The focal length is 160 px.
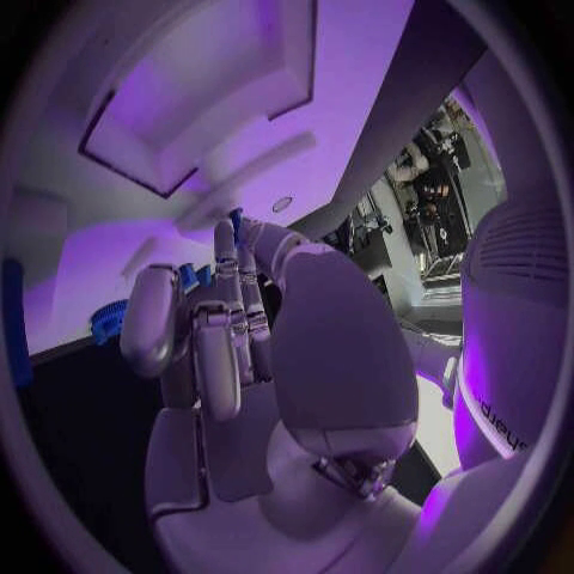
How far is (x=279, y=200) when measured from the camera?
14.9 centimetres

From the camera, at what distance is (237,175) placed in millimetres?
90

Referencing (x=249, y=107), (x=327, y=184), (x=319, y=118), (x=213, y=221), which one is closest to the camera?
(x=249, y=107)

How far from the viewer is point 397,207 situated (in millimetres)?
2378

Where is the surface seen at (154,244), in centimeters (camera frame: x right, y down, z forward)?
(-9.6, -2.5, 9.6)

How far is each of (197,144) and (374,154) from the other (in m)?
0.21

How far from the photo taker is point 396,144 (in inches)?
5.87

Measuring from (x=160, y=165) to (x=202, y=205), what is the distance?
0.06 meters

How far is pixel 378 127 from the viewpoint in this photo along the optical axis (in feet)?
0.35

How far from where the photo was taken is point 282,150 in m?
0.09

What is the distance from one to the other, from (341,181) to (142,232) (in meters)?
0.22

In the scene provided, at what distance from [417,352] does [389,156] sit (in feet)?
1.32

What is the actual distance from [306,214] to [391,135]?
15.3 centimetres

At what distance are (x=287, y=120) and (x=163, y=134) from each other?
0.06 meters

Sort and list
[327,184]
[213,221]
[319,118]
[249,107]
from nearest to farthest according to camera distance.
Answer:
[249,107], [319,118], [213,221], [327,184]

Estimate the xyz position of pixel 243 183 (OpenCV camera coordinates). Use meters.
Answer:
(-0.028, -0.056, 0.099)

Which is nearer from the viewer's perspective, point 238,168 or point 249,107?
point 249,107

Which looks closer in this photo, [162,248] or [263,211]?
[162,248]

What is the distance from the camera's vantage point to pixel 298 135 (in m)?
0.09

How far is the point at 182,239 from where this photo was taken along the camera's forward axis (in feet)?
0.38

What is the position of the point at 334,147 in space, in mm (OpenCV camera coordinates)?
(42, -94, 113)

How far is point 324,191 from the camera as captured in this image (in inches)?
7.75

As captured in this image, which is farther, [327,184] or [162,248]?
[327,184]
